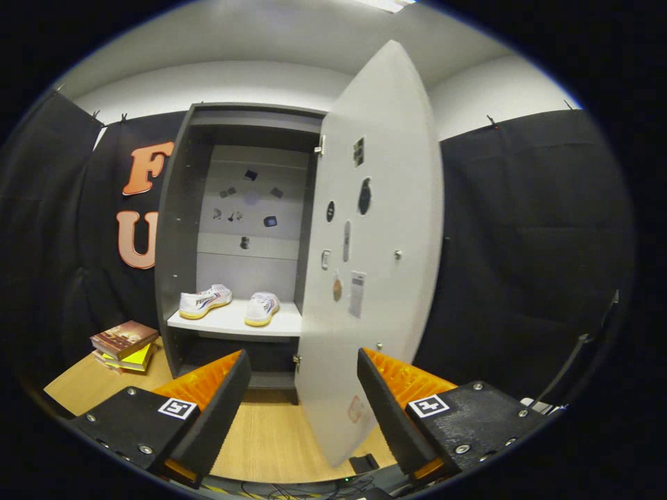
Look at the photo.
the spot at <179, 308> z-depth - 0.456m
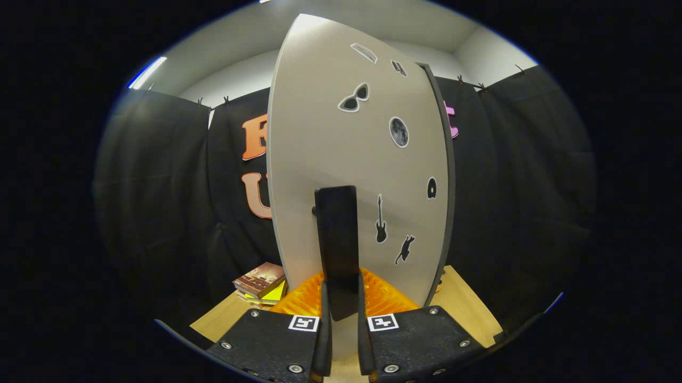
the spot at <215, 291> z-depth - 0.707m
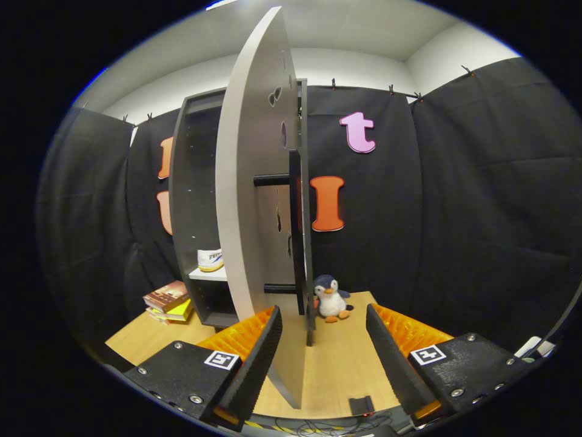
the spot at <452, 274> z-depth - 0.677m
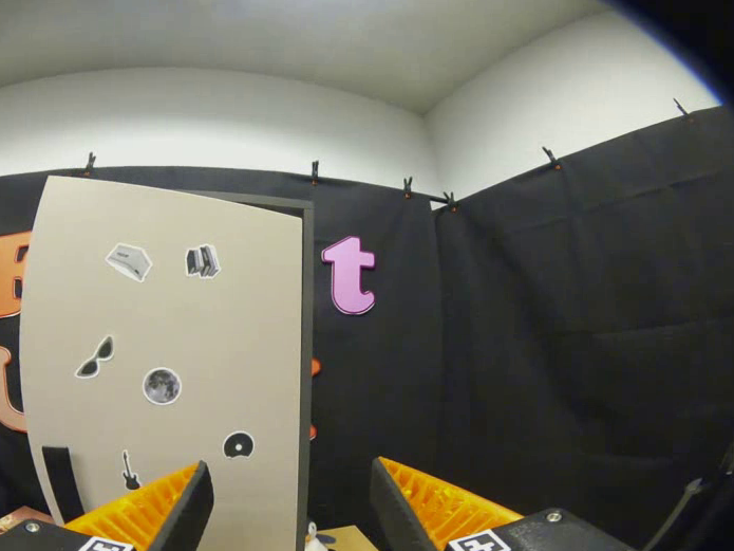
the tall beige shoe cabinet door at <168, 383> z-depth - 0.299m
